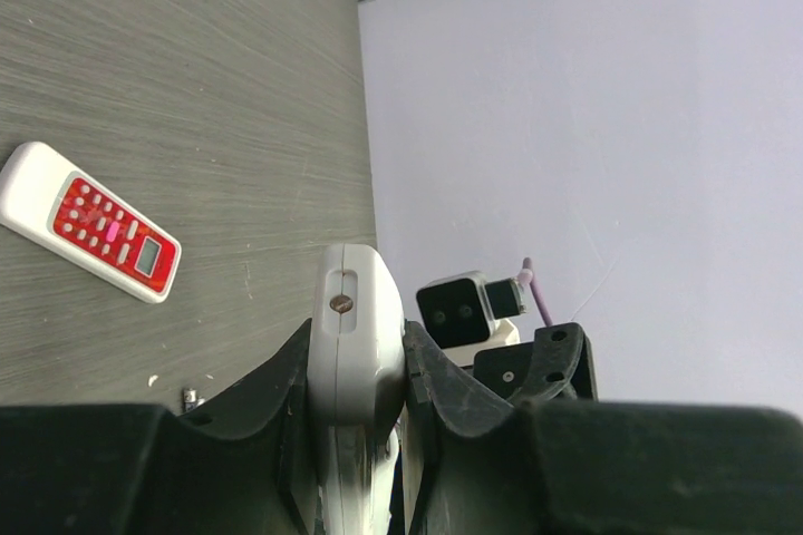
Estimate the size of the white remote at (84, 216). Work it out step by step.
True size ~ 13.0 cm
Opposite edges: (2, 172), (176, 267)
Apparent size = sqrt((176 - 2)**2 + (267 - 172)**2) = 198 px
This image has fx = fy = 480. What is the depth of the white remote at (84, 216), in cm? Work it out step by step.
Depth = focal length * true size / apparent size = 480 * 13.0 / 198 = 31.5 cm
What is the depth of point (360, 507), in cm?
10.7
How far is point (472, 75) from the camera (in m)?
0.785
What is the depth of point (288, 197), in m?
0.574
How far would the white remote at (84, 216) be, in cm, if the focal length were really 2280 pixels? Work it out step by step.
Depth = focal length * true size / apparent size = 2280 * 13.0 / 198 = 149.7 cm
